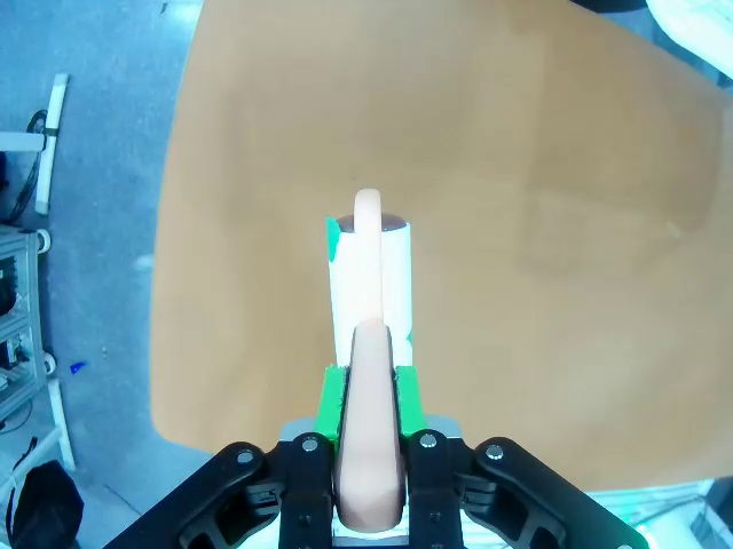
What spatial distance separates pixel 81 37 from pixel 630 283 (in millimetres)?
1441

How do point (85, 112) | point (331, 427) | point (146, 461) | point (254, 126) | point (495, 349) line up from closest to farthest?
point (331, 427), point (254, 126), point (495, 349), point (85, 112), point (146, 461)

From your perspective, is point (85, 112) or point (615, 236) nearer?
point (615, 236)

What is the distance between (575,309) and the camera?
41.7 centimetres

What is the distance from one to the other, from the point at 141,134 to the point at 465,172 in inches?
36.71

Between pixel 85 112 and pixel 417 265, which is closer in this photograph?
pixel 417 265

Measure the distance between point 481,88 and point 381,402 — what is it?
0.349 meters

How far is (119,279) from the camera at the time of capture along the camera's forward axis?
103.4 centimetres

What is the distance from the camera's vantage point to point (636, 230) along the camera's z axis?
1.305ft

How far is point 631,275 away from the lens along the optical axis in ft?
1.344

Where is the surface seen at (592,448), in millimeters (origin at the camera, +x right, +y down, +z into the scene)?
(302, 222, 462)

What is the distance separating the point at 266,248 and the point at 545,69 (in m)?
0.339

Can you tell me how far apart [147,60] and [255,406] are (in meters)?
0.983

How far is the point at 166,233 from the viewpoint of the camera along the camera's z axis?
15.29 inches

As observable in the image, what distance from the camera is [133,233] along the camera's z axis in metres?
1.005

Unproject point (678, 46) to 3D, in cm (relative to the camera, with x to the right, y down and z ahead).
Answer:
(39.1, -29.4, 34.7)

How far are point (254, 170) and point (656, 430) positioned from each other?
61.8cm

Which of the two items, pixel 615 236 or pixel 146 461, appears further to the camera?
pixel 146 461

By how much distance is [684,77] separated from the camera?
0.354 meters

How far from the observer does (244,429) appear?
1.438 ft

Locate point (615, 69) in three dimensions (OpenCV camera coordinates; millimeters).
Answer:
(277, -234, 356)

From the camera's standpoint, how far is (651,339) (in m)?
0.429

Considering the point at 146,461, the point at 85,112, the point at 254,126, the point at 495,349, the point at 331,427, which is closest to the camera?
the point at 331,427
